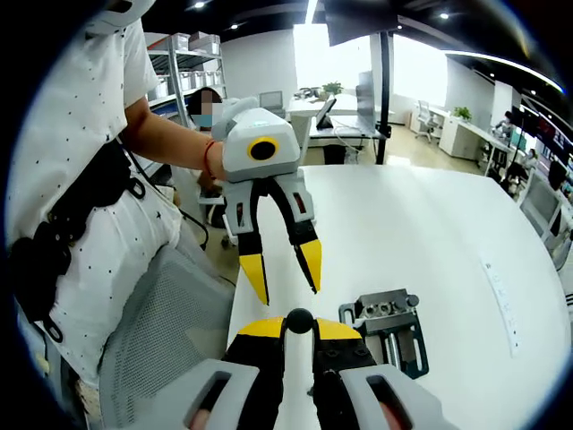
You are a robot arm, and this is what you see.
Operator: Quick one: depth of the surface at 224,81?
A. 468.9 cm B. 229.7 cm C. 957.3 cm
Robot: B
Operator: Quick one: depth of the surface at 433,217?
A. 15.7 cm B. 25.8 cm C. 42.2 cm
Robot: C
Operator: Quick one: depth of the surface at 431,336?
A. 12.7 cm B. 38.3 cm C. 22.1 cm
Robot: C
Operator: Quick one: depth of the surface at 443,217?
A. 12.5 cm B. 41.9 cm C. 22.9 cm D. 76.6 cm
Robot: B
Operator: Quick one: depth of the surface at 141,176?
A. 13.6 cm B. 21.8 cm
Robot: B
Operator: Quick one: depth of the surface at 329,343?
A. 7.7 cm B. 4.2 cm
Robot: A
